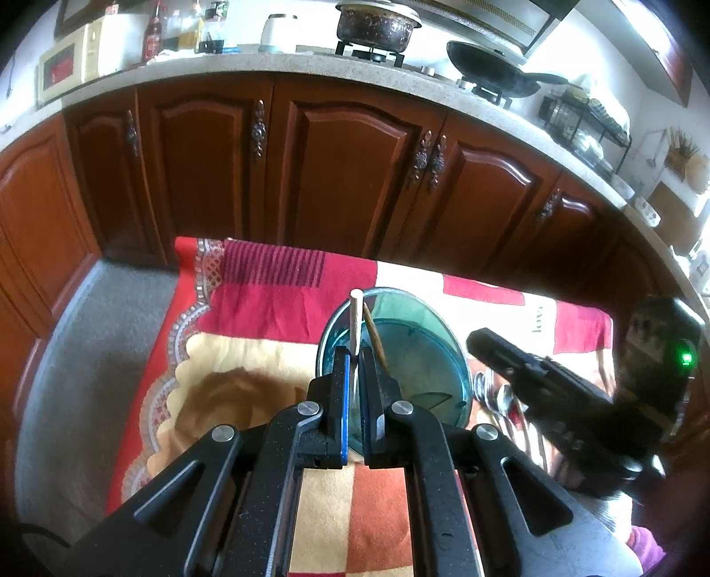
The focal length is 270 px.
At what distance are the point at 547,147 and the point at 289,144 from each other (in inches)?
26.26

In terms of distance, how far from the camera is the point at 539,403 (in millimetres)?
107

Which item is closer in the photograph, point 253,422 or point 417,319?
point 417,319

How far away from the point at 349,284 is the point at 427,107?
470mm

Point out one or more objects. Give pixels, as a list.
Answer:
- brown wooden chopstick (373, 333)
- white chopstick (355, 319)
- teal glass bowl (422, 319)

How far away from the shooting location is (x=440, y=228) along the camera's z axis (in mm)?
755

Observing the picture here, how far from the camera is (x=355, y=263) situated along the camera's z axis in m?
0.345

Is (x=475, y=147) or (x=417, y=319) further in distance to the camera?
(x=475, y=147)

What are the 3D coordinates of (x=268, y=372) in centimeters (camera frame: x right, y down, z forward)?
(-9.0, 9.0, 28.3)

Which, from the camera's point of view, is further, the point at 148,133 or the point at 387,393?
the point at 148,133

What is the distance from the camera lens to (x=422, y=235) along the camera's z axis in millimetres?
776

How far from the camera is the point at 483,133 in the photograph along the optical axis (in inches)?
20.89

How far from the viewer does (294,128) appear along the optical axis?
0.551 metres

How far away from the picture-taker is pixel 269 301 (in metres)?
0.325

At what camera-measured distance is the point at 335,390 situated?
9.0cm

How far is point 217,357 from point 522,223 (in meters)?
0.865

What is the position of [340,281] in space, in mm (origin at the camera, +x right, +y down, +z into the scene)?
(-13, -12, 338)

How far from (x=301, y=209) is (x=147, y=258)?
67.0 cm
